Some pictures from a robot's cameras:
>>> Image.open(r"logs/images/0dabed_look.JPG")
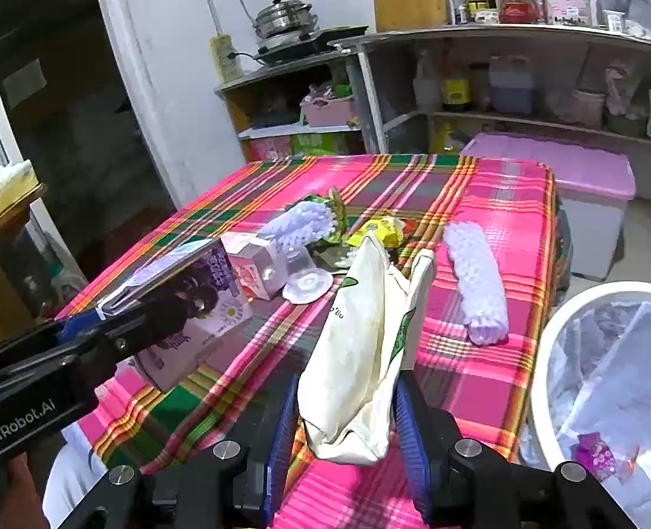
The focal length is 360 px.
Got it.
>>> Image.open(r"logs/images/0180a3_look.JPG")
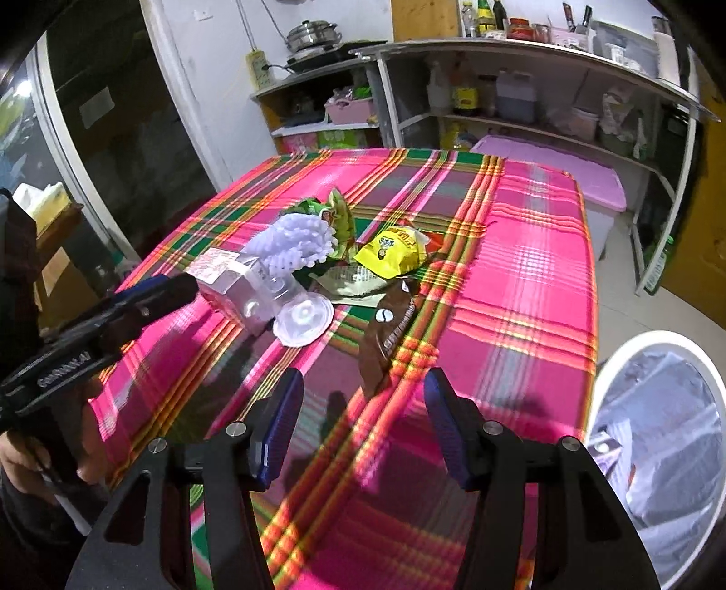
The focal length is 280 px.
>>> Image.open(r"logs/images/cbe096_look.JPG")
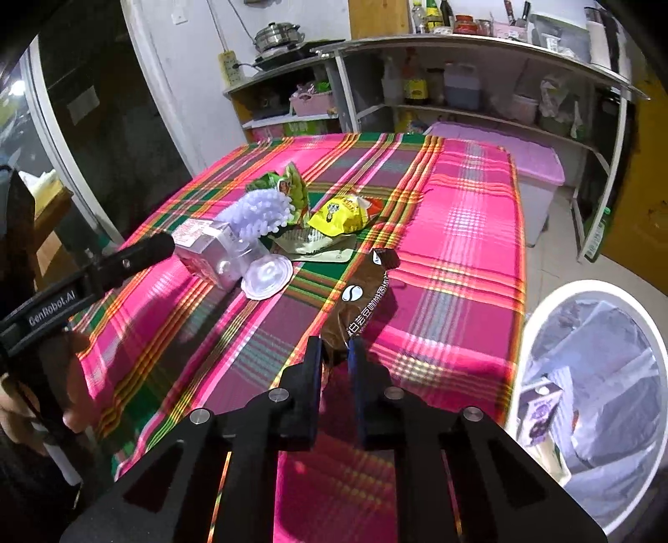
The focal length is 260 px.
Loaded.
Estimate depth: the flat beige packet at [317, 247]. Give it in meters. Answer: 0.213 m
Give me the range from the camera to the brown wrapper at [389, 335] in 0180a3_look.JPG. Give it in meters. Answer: 0.164 m
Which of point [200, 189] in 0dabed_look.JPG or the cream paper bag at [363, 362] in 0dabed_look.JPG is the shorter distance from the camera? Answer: the cream paper bag at [363, 362] in 0dabed_look.JPG
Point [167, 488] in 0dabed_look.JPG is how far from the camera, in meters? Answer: 0.063 m
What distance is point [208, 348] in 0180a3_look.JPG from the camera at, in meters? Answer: 0.209 m
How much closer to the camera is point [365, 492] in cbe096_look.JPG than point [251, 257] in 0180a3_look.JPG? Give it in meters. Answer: 0.089 m
